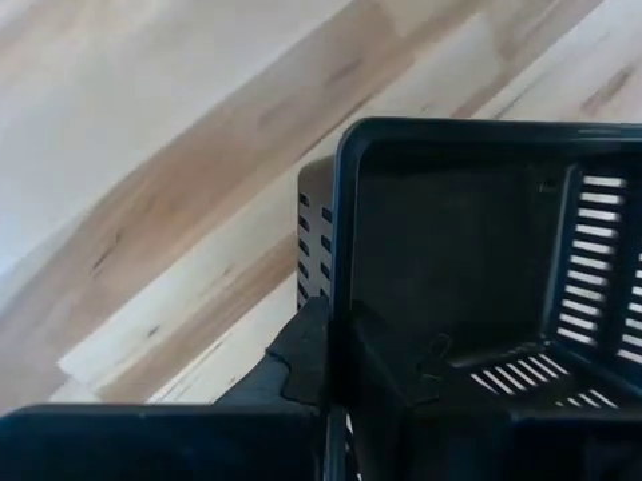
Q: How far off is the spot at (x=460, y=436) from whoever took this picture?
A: 4.5 centimetres
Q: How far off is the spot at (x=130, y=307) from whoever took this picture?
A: 19.9 centimetres
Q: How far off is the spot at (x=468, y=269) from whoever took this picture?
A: 21.3 centimetres
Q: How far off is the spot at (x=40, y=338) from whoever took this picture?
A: 18.8 centimetres
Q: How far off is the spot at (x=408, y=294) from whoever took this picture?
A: 20.3 centimetres
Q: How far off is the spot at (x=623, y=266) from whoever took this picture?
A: 20.0 centimetres
